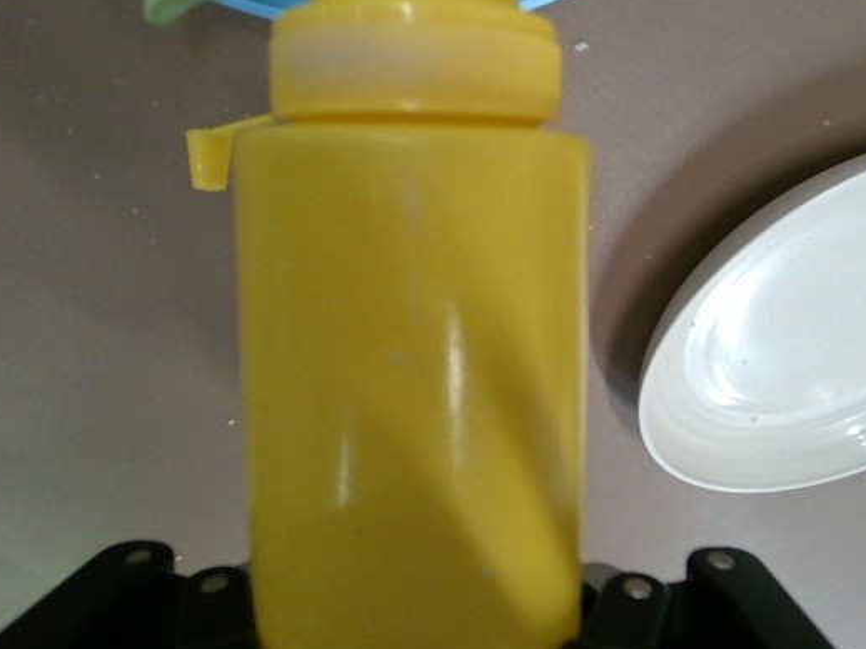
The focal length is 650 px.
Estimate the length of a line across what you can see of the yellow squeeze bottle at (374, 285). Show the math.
Physical span ≈ 4.3 cm
Opposite edges: (239, 285), (586, 285)
Apparent span = 586 − 239 = 347 px
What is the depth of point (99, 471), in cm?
26.7
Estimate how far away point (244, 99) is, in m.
0.180
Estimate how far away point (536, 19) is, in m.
0.078
